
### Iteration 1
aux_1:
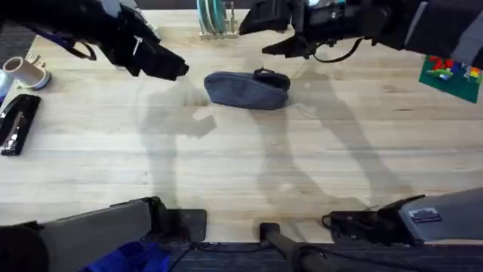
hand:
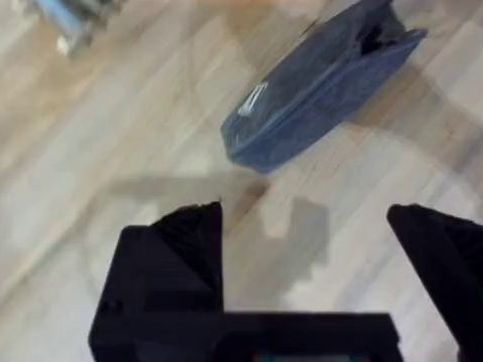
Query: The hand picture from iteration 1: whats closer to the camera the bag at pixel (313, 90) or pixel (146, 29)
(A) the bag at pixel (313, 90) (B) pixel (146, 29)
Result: A

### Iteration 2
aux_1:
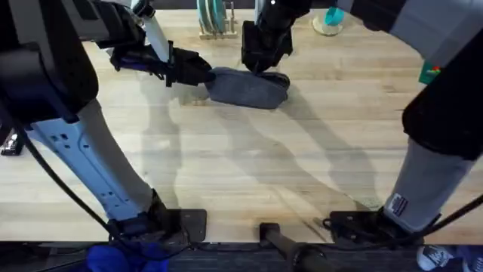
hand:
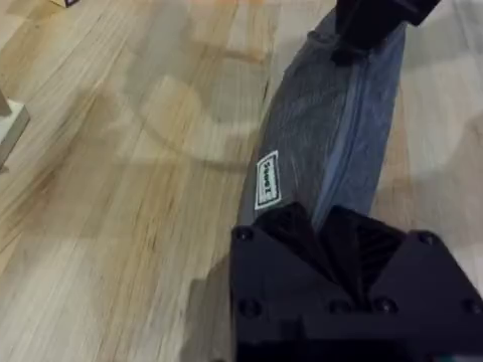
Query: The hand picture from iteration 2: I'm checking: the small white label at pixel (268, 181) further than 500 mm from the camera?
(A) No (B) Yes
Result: A
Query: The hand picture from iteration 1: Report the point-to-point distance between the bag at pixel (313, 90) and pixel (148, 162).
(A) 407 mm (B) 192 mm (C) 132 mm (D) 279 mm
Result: B
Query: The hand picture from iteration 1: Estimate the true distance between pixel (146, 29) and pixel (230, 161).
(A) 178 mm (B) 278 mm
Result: A
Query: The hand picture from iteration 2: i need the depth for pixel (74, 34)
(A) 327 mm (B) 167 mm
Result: A
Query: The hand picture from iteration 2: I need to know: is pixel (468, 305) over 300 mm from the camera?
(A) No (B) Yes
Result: A
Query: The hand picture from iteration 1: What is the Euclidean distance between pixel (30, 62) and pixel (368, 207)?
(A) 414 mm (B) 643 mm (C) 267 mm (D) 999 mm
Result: A
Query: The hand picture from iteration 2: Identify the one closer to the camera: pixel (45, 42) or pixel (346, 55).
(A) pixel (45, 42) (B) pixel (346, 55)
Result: B
